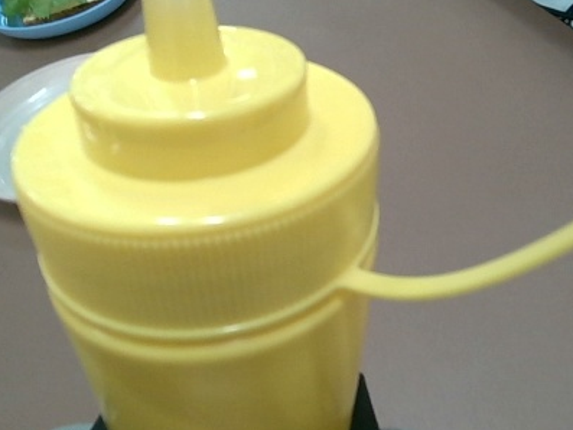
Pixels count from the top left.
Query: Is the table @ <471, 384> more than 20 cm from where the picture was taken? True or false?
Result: true
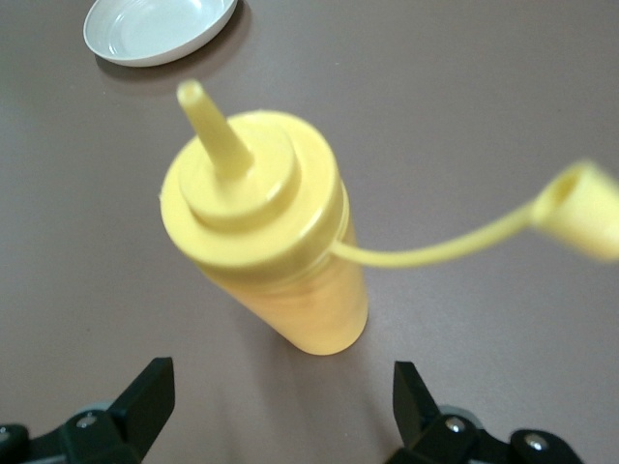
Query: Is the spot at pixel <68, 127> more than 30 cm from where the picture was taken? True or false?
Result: true
